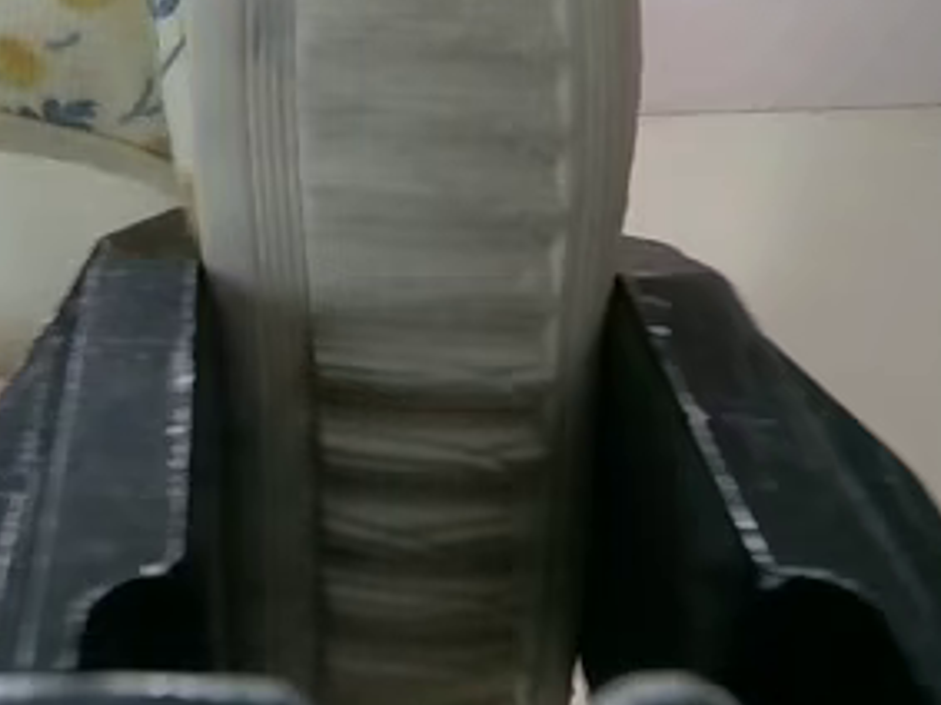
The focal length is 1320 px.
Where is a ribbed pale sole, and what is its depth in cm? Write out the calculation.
Pixel: (413, 8)
Edge pixels: (199, 225), (618, 214)
Size in pixels = √((618 − 199)² + (225 − 214)²) = 419 px
Real size ≈ 2.4 cm
Depth = focal length × real size ÷ size in pixels = 1320 × 2.4 ÷ 419 = 7.6 cm
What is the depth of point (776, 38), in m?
0.234
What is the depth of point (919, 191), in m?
0.210
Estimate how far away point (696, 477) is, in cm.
6.5
